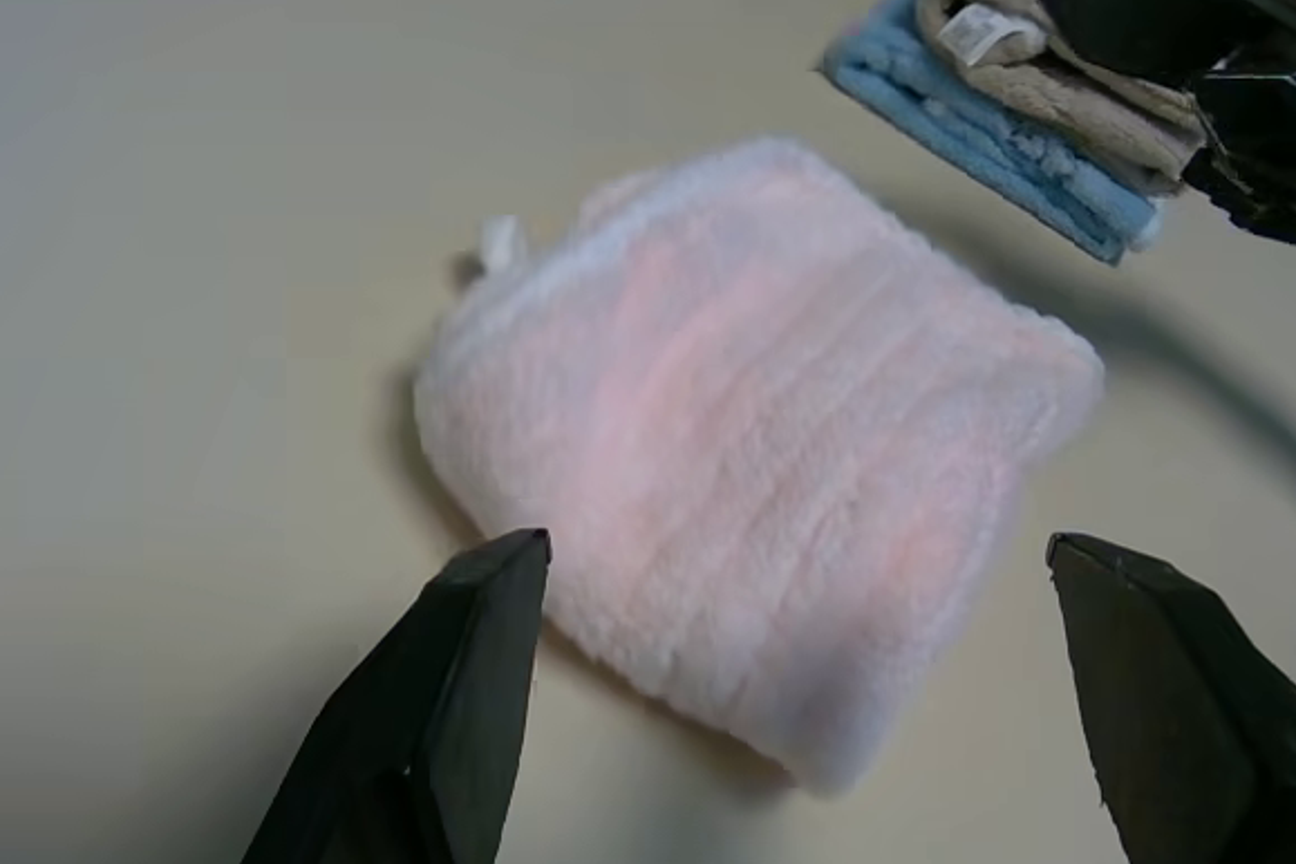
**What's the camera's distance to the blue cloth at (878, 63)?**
415 millimetres or so.

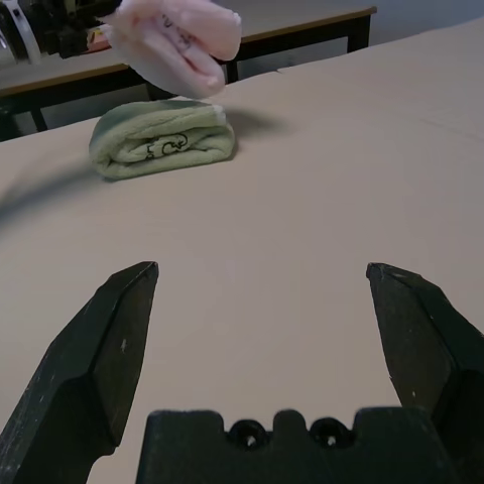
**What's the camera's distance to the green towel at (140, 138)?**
489 millimetres or so.

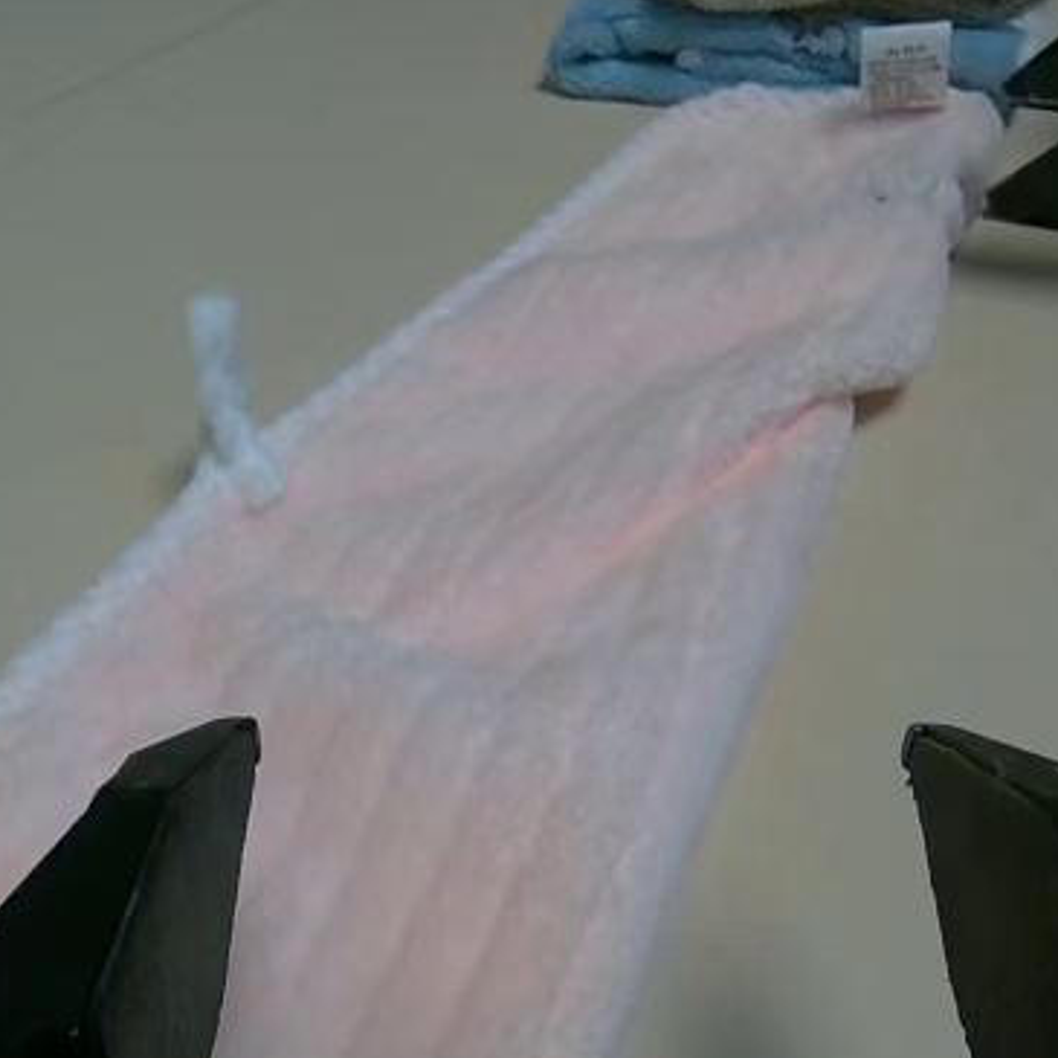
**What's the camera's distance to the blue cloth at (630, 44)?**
425 millimetres or so.

